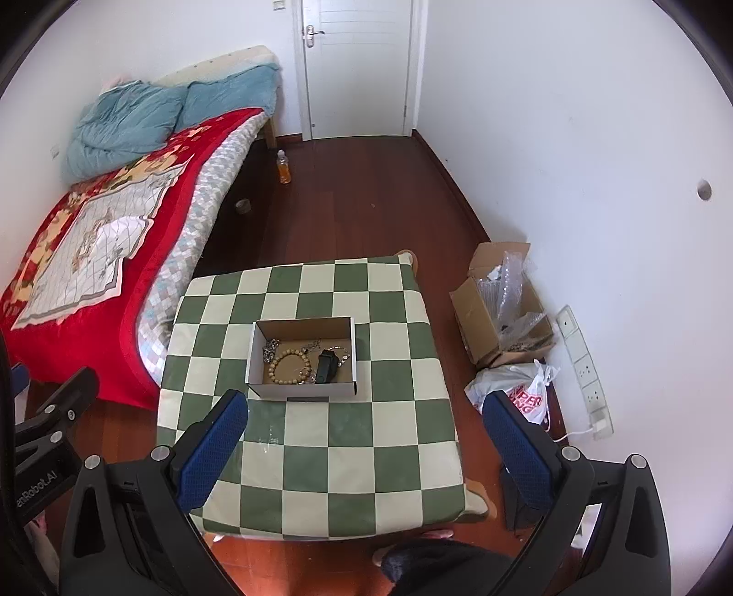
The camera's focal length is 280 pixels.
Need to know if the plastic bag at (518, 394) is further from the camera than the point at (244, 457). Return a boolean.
True
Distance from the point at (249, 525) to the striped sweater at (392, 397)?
I can't find the striped sweater in this picture.
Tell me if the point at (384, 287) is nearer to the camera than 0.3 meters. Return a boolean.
False
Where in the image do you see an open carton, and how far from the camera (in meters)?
(500, 308), 0.950 meters
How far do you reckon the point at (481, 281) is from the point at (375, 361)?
0.662 meters.
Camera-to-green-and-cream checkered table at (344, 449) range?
0.420 meters.
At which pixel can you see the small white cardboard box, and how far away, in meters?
(302, 390), 0.437 meters
